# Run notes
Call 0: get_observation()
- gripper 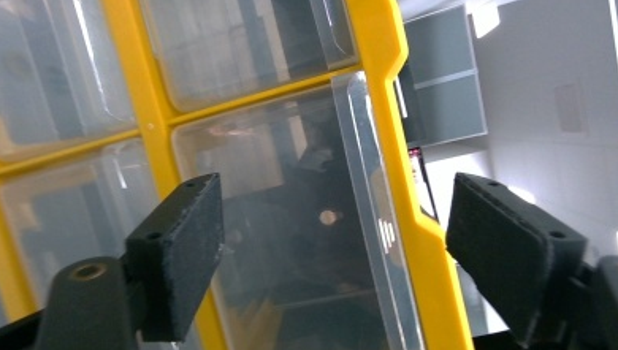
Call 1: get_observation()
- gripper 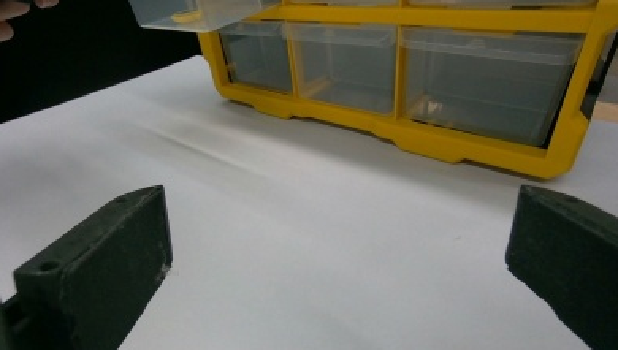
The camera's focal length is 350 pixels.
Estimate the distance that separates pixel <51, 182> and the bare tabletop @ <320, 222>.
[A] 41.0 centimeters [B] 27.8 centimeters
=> [B] 27.8 centimeters
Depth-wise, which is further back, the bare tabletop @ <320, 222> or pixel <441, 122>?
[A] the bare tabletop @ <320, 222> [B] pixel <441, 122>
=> [B] pixel <441, 122>
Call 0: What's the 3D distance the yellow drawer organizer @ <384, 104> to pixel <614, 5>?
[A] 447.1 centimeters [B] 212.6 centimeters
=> [B] 212.6 centimeters
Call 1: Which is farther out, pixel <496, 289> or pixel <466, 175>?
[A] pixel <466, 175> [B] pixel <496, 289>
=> [A] pixel <466, 175>
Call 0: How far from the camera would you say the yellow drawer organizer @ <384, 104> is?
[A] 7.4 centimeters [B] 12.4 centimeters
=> [B] 12.4 centimeters
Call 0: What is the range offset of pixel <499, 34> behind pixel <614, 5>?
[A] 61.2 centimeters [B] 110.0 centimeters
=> [A] 61.2 centimeters
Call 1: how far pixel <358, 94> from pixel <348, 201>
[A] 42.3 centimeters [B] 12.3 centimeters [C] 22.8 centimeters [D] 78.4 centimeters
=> [B] 12.3 centimeters
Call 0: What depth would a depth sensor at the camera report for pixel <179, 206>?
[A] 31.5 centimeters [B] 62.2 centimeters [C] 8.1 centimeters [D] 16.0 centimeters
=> [C] 8.1 centimeters
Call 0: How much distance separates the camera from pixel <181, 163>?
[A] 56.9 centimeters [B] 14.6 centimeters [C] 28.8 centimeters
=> [B] 14.6 centimeters
